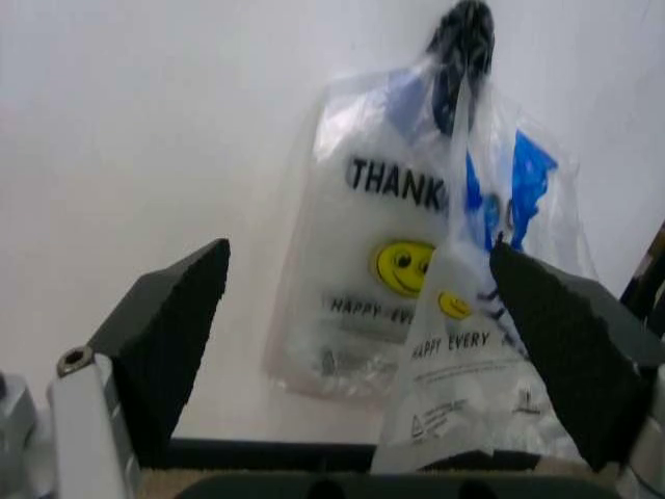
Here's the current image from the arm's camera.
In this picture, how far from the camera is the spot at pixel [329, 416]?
approximately 60.1 cm
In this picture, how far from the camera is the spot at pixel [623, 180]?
approximately 55.8 cm
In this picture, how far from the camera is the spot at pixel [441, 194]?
approximately 43.5 cm
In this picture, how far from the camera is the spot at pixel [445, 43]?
approximately 39.4 cm
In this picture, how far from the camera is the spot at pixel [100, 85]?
approximately 35.7 cm
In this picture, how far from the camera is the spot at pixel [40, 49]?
approximately 33.6 cm
